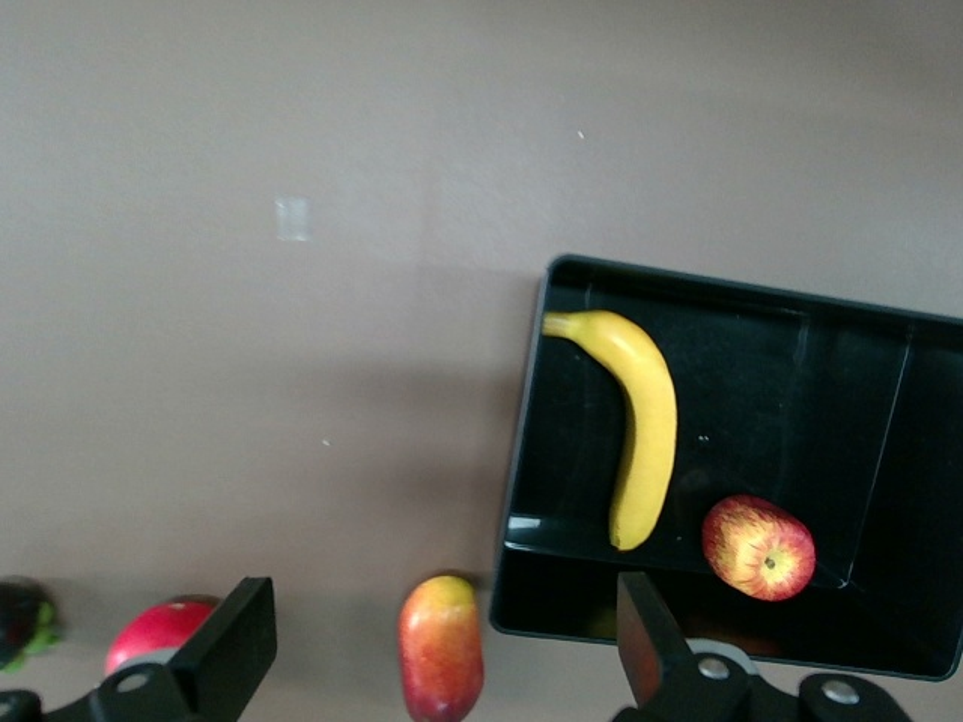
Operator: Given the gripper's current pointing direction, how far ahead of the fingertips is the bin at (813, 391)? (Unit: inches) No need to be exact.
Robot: 12 inches
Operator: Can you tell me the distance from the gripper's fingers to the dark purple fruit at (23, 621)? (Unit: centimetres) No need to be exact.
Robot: 44 centimetres
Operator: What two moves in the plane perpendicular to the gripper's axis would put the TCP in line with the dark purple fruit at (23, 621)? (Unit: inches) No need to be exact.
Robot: Left 13 inches; down 6 inches
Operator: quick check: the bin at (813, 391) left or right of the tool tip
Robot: Right
